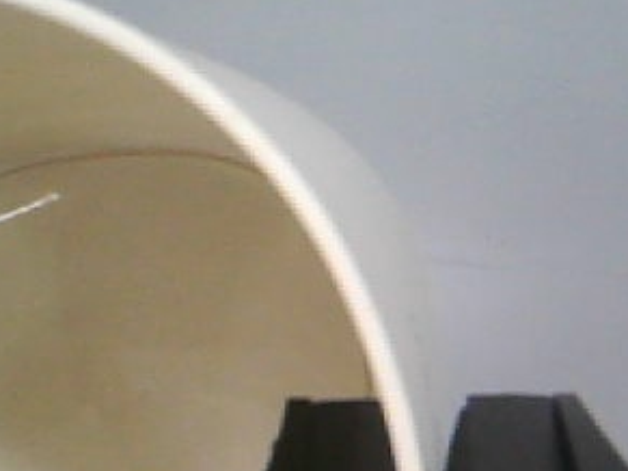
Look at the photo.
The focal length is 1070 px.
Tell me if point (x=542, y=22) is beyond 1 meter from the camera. yes
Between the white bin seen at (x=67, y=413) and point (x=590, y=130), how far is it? around 1.27 meters
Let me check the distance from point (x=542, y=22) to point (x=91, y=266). around 1.42 meters
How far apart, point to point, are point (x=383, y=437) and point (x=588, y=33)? around 1.47 meters
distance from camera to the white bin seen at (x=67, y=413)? around 0.19 meters
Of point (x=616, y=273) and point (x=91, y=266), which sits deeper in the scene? point (x=616, y=273)
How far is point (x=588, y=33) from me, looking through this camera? around 1.49 meters
